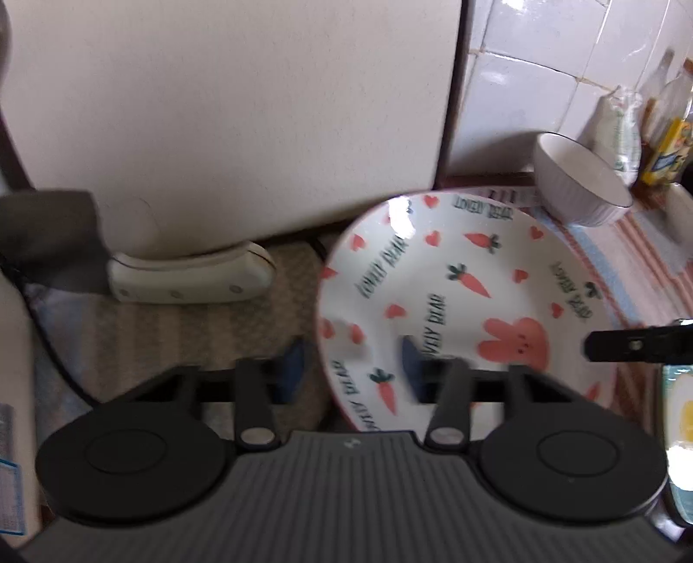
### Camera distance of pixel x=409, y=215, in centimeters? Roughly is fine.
22cm

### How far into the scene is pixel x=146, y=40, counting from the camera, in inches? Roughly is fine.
4in

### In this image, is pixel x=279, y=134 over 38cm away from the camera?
no

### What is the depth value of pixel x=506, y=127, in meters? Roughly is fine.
0.27m

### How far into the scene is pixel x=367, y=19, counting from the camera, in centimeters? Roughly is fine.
13cm

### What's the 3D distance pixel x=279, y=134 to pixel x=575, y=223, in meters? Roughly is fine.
0.28m

